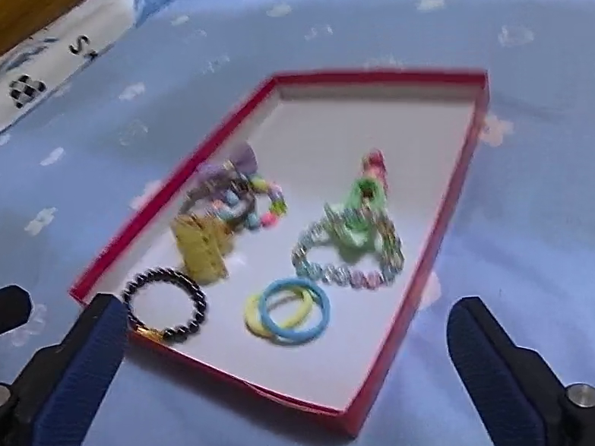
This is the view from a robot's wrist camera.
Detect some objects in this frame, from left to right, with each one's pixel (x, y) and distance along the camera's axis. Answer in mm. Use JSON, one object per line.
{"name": "black bead bracelet", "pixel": [179, 279], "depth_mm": 303}
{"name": "colorful bead bracelet", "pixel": [229, 195], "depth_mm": 348}
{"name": "purple scrunchie", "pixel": [242, 157], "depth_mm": 370}
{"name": "red and white box", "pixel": [309, 134], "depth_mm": 401}
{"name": "colorful bead bracelet", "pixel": [389, 254], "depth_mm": 256}

